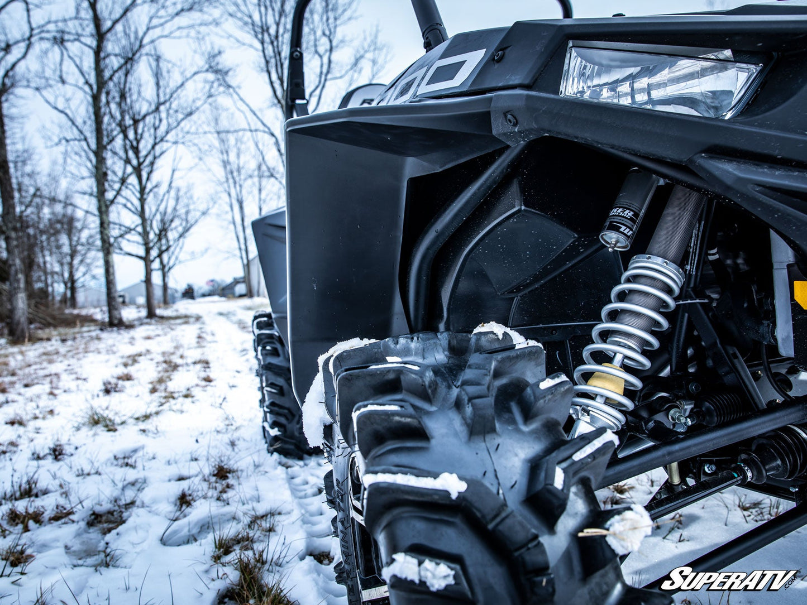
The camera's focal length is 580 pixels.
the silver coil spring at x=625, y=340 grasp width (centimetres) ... 10.0
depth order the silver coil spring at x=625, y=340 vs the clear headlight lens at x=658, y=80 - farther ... silver coil spring
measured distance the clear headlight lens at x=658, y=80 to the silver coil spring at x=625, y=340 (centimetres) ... 37.8
